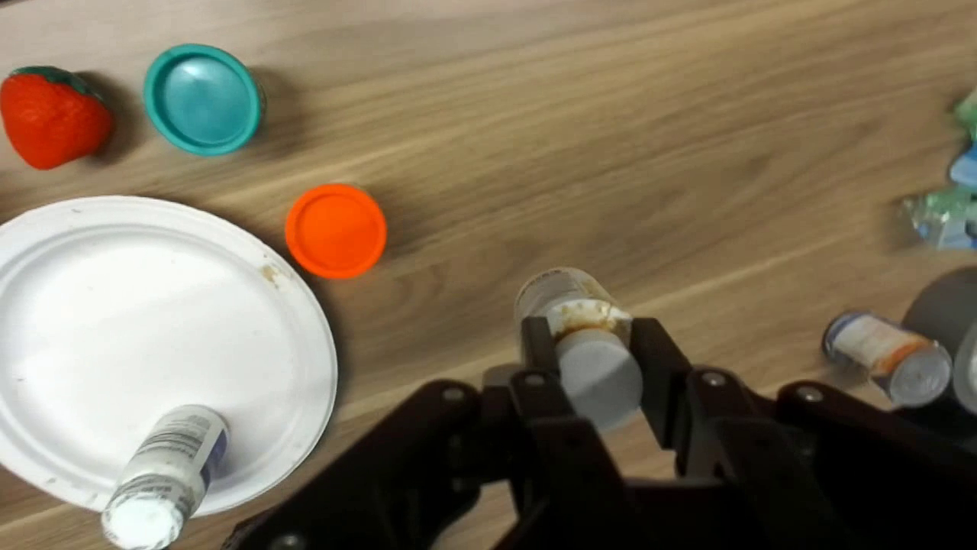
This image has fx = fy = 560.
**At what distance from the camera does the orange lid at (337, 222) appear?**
~0.294 metres

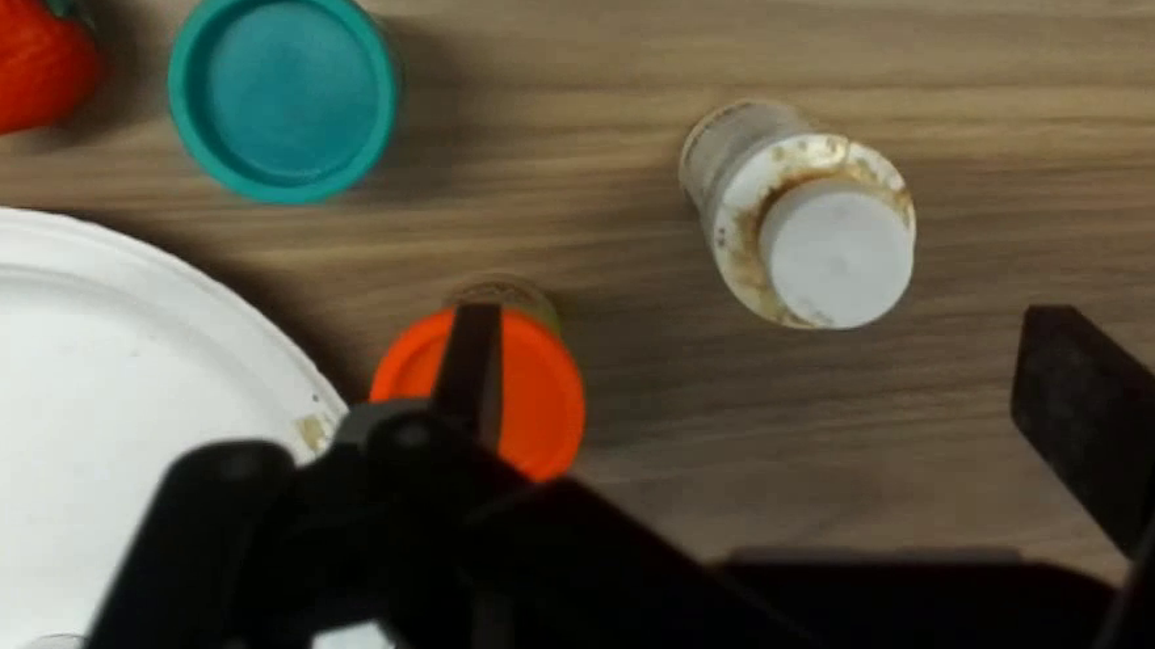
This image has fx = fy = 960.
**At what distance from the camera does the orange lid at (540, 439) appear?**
~0.232 metres

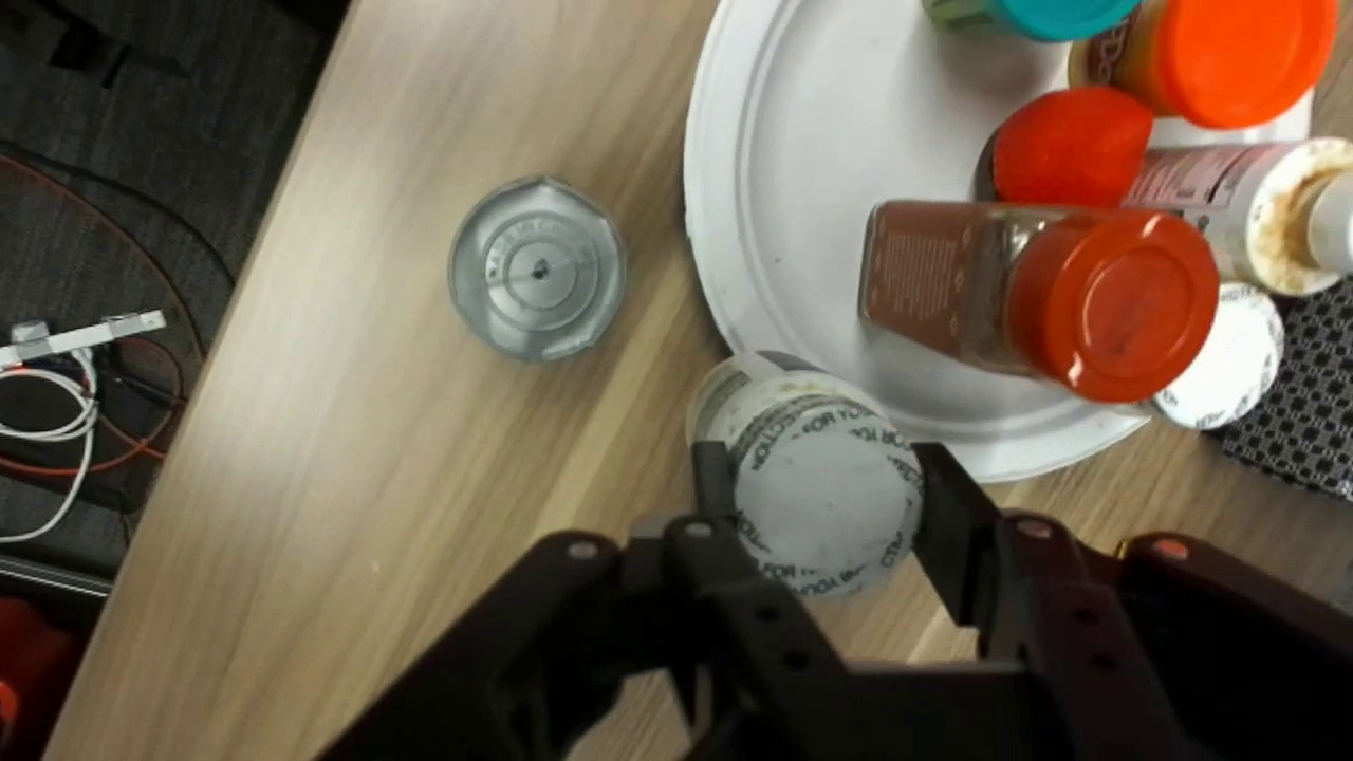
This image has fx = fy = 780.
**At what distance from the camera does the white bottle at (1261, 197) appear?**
~0.206 metres

